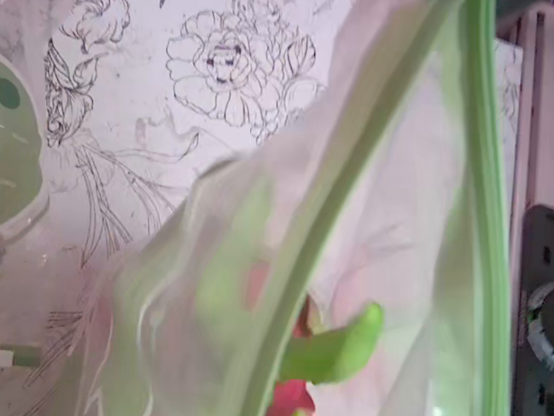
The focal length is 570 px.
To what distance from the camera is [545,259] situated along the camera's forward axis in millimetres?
508

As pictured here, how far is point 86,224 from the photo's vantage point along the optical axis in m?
0.416

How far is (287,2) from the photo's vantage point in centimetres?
54.9

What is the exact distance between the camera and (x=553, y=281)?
0.493 meters

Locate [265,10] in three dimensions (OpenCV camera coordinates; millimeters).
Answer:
(-15, -167, 539)

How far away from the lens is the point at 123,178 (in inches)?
17.29

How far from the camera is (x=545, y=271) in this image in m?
0.498

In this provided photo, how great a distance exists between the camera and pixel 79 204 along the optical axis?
0.422 metres

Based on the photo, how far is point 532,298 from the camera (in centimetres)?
48.0

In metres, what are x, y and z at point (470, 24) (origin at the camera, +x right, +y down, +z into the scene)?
(0.035, -0.031, 0.113)

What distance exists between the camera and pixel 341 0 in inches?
22.31

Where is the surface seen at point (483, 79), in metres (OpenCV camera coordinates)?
(0.037, -0.021, 0.111)
